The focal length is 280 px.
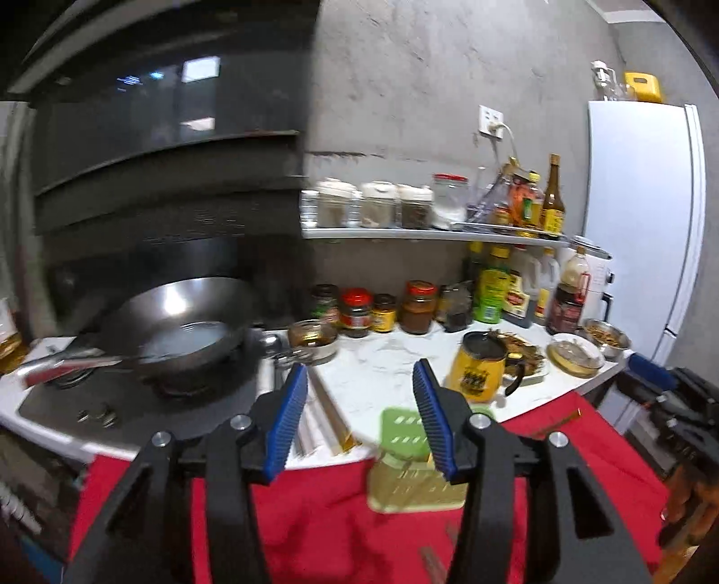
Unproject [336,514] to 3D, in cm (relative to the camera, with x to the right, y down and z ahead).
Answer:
(-2.9, 27.5, 28.2)

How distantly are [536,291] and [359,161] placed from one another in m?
0.655

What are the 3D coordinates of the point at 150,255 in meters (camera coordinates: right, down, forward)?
(-0.536, -0.121, 0.556)

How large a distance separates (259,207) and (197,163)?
0.190 m

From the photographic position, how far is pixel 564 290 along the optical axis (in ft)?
2.226

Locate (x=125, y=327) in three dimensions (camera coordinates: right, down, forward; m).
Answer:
(-0.510, 0.053, 0.444)

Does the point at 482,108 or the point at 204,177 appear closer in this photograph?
the point at 204,177

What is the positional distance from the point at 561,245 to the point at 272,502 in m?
0.964

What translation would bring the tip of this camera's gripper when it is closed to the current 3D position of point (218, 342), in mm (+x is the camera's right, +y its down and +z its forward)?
(-214, 25, 252)

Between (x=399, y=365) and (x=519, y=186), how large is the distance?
611 mm

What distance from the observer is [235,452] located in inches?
2.48

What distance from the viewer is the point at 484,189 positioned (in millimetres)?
611

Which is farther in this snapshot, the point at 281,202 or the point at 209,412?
the point at 281,202

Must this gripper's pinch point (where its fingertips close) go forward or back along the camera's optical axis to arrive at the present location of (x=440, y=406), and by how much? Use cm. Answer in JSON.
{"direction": "back", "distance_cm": 4.3}

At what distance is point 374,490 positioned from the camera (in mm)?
296

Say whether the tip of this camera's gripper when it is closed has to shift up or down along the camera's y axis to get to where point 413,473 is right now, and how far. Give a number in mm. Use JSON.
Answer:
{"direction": "down", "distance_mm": 144}

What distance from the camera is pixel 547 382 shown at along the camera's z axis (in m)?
0.531

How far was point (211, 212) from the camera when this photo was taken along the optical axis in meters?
0.565

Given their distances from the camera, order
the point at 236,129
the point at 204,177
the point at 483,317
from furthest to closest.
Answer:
1. the point at 483,317
2. the point at 204,177
3. the point at 236,129

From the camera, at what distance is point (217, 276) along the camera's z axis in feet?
2.062

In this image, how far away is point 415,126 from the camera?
0.591 meters

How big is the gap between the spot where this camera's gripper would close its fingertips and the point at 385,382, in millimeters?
447

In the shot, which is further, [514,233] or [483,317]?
[483,317]

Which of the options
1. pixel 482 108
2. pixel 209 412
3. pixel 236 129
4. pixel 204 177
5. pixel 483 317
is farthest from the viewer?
pixel 483 317

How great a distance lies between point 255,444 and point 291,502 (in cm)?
32.2

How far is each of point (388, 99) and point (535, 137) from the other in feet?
1.723

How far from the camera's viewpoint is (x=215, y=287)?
1.945 ft
